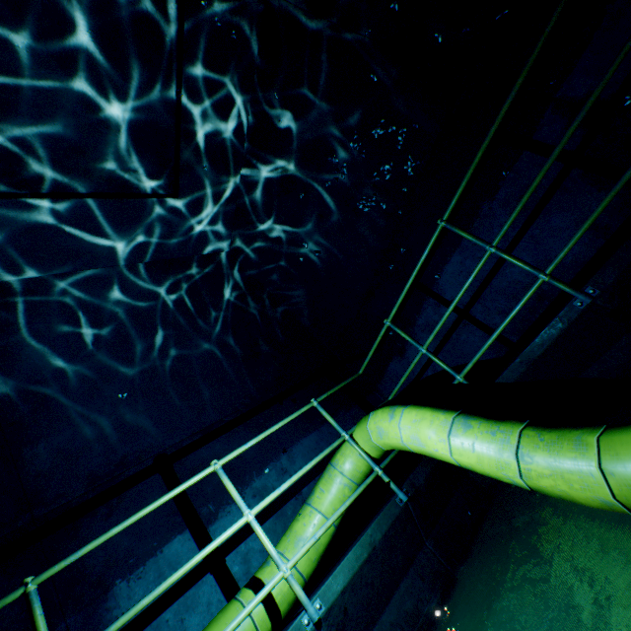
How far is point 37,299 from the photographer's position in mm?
3389

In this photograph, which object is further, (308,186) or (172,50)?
(308,186)

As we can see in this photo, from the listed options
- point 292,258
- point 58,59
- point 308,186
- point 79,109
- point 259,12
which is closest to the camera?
point 58,59

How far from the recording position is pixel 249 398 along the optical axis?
4898 mm

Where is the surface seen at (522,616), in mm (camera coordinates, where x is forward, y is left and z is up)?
(2092, -1369, -1997)

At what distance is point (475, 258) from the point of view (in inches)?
164

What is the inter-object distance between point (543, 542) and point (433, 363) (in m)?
2.69

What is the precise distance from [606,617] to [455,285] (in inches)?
137

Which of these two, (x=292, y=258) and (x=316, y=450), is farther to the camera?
(x=292, y=258)

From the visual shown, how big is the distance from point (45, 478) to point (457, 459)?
13.3ft

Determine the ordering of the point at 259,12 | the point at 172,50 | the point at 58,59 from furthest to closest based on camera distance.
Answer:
the point at 259,12, the point at 172,50, the point at 58,59

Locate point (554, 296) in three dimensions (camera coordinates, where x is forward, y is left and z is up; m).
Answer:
(3.69, -2.80, 0.22)

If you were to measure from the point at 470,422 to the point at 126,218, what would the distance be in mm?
3884

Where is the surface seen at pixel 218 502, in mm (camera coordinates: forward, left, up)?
(3775, 1162, -2236)

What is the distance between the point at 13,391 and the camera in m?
3.34

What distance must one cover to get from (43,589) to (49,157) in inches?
151

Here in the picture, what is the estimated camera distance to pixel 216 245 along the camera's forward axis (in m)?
4.52

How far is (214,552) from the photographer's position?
3.40 metres

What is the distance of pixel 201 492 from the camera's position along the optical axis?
3793 millimetres

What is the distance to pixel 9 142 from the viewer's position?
2512mm

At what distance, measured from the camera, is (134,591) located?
118 inches

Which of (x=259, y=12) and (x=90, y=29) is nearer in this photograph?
(x=90, y=29)

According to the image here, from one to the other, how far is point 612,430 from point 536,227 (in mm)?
2739
